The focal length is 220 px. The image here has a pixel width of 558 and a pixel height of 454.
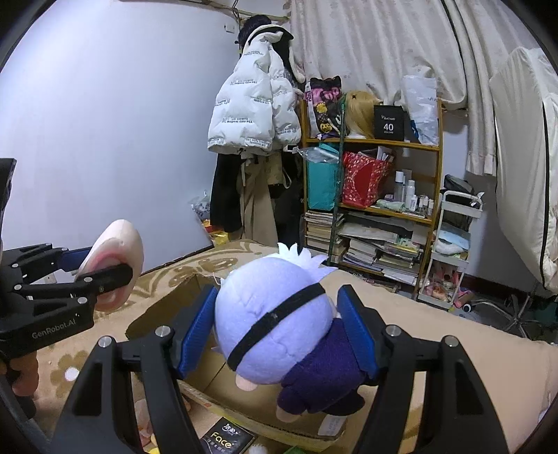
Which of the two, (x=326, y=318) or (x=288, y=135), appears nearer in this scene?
(x=326, y=318)

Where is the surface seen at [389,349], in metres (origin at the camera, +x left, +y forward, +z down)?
(-0.041, 0.063, 0.043)

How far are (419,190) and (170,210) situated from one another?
1.408 m

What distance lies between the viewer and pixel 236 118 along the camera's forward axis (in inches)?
32.95

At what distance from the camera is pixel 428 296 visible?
2.717 feet

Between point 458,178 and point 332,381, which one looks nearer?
point 332,381

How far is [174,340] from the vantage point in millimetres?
67

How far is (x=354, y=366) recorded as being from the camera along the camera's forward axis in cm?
8.2

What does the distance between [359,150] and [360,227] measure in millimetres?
392

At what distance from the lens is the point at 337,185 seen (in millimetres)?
985

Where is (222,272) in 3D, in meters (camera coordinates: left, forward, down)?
(0.138, 0.515, 0.102)

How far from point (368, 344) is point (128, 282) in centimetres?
17.5

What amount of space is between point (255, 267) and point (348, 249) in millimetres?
1111

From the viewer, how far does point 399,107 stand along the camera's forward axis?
0.729 m

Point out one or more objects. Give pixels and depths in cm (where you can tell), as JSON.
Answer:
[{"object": "plush doll", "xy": [279, 332], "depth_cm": 8.8}, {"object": "box", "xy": [167, 314]}]

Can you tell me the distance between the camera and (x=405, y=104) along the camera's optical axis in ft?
2.424

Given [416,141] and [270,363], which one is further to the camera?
[416,141]

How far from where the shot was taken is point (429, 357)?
0.057m
